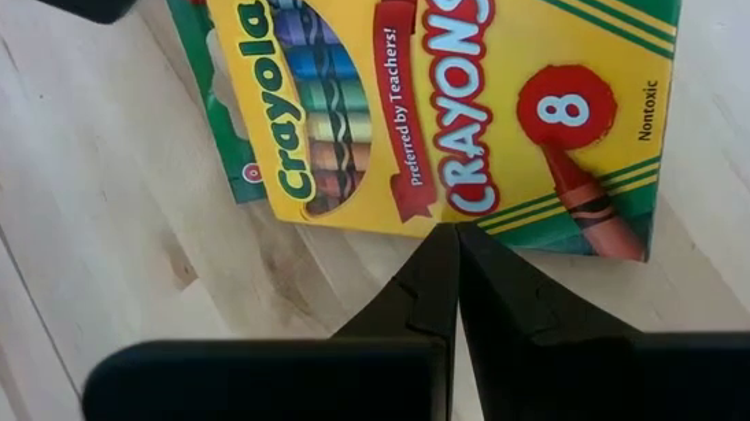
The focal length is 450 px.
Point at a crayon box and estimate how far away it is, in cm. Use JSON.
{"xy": [444, 50], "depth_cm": 8.9}
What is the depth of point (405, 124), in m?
0.097
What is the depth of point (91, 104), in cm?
16.0
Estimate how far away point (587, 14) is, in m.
0.079
